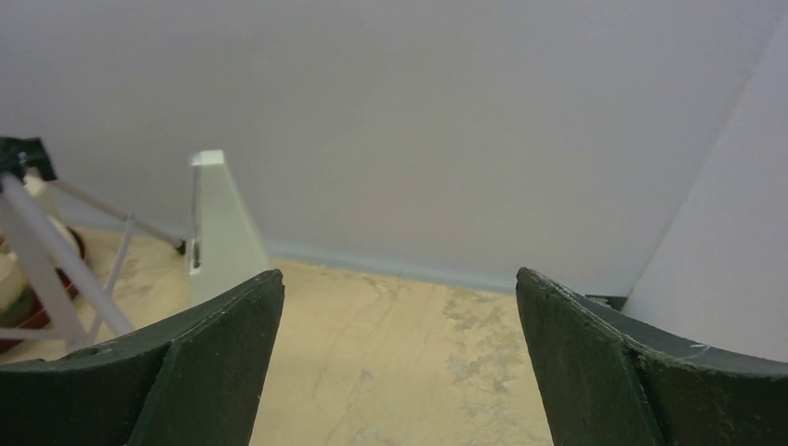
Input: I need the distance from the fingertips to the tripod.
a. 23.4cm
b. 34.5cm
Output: b
